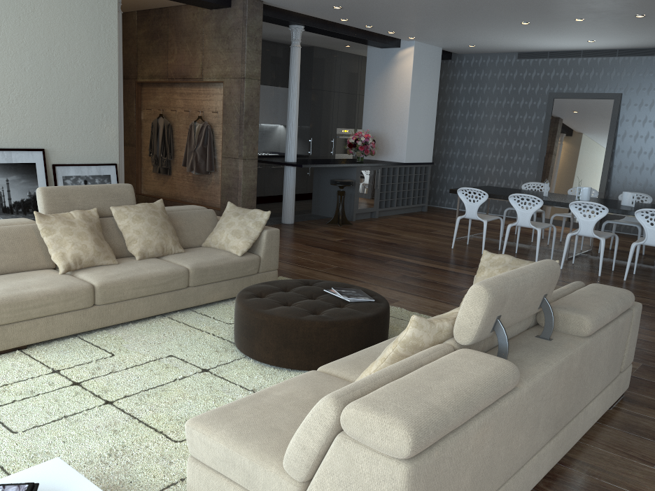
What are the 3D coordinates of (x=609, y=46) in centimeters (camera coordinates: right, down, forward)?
(452, -319, 1002)

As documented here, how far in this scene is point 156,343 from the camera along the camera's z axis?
13.5 feet

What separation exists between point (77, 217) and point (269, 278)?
1696mm

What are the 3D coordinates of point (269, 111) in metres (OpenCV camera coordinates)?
(-1.12, -2.57, 11.89)

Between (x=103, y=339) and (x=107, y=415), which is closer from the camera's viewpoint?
(x=107, y=415)

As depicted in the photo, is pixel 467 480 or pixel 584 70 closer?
pixel 467 480

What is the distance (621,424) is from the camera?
11.1ft

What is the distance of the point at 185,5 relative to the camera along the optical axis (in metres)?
8.35

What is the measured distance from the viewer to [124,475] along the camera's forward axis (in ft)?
8.46

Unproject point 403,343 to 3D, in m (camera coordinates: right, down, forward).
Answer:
(0.30, 0.39, 2.48)

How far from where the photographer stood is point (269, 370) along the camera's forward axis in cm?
379

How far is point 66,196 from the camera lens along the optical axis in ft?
15.3

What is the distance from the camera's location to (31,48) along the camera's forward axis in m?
5.73

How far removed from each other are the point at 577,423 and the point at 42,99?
5360mm

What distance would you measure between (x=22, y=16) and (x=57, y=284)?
117 inches

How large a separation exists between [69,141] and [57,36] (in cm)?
100

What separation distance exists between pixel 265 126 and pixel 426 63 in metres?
3.41

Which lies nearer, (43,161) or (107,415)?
(107,415)

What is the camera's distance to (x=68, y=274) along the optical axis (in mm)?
4409

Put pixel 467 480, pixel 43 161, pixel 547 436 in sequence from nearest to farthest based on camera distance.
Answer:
pixel 467 480 → pixel 547 436 → pixel 43 161

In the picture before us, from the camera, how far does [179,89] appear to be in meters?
8.79

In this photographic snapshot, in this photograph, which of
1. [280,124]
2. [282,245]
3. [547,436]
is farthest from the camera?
[280,124]

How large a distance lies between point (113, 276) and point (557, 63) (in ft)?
30.1
